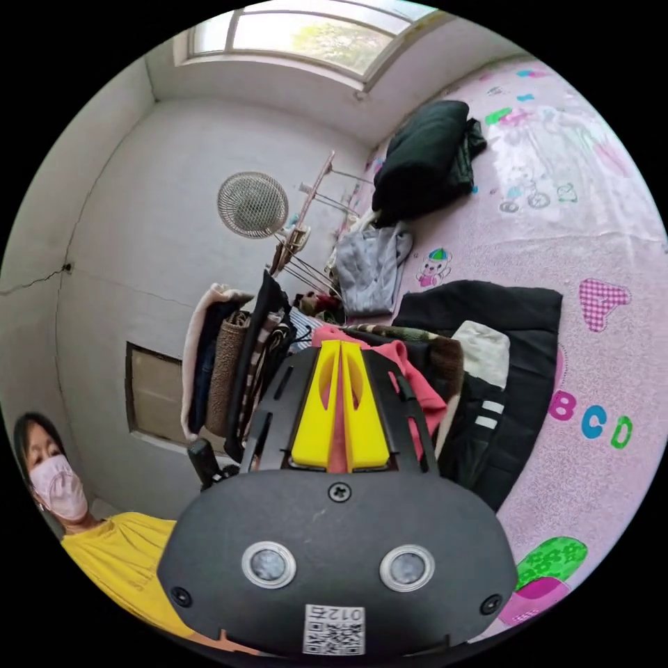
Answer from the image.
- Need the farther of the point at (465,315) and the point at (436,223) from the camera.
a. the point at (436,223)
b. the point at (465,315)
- a.
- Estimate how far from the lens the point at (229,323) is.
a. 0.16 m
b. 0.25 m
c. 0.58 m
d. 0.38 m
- d.
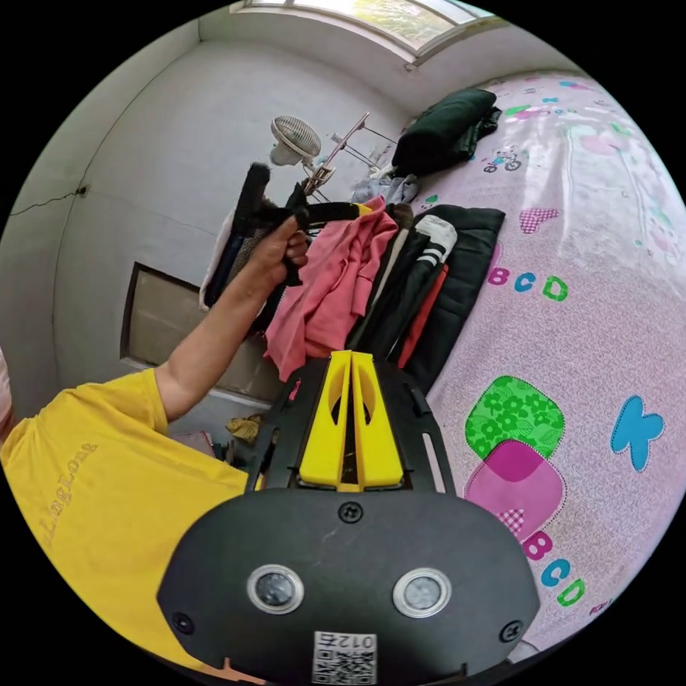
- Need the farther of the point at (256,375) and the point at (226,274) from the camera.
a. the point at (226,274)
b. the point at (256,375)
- b.
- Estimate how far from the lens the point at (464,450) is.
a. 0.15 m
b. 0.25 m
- b.
